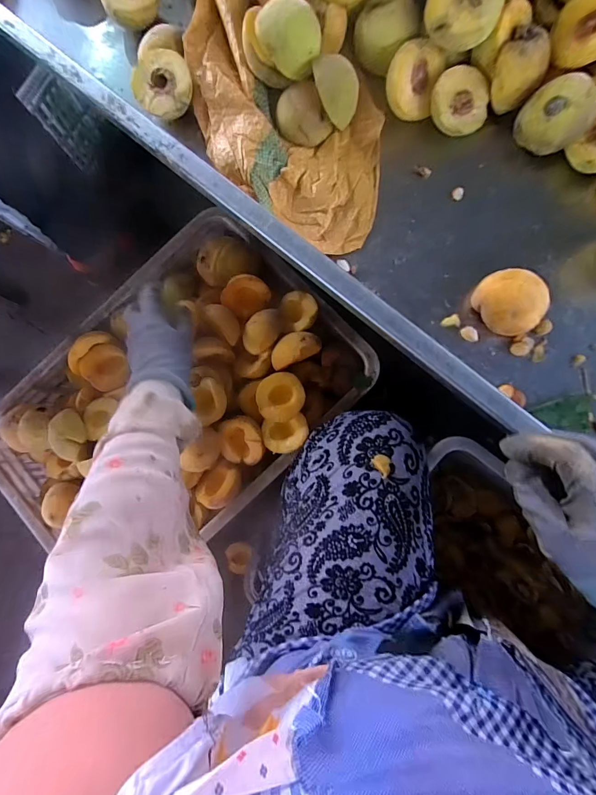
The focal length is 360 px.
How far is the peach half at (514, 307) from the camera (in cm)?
34.7
